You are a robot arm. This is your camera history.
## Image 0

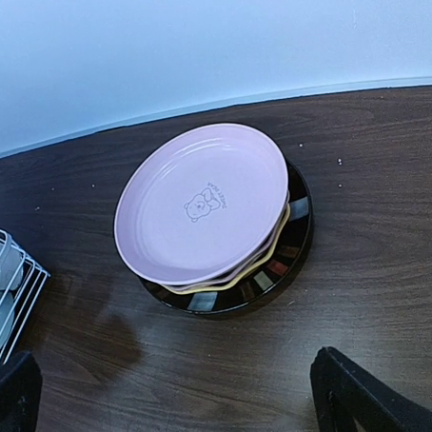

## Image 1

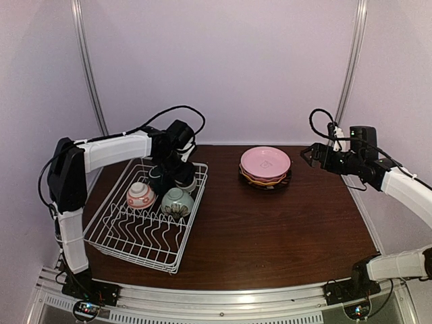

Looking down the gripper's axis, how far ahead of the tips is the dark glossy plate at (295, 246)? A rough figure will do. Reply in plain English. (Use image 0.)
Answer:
Moving straight along its axis, the tool tip reaches the level of the dark glossy plate at (295, 246) after 198 mm.
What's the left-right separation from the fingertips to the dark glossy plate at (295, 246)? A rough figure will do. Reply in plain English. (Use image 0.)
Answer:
With respect to the gripper tips, the lateral displacement of the dark glossy plate at (295, 246) is 120 mm to the right.
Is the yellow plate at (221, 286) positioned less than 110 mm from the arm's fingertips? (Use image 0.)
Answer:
No
